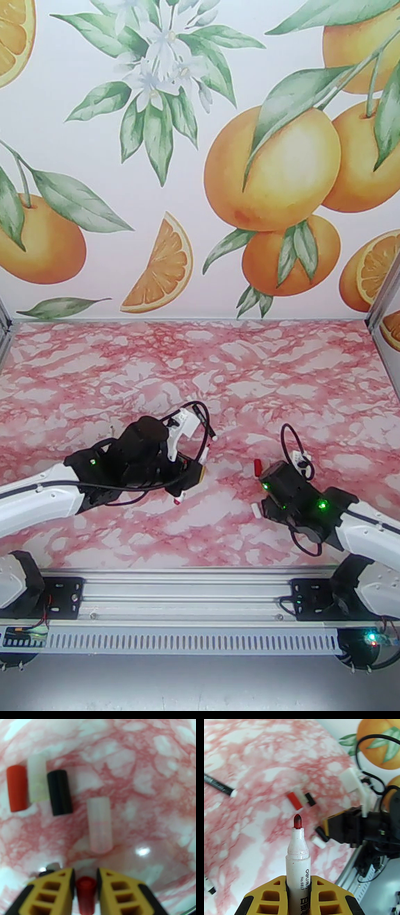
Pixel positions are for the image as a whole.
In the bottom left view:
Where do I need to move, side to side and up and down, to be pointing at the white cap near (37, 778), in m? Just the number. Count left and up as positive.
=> [+0.039, +0.066]
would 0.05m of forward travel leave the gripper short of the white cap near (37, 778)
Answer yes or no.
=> no
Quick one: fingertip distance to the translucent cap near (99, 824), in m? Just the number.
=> 0.041
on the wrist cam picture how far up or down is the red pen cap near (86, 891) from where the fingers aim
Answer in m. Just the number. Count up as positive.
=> -0.008
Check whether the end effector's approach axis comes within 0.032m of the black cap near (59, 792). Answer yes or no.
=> no
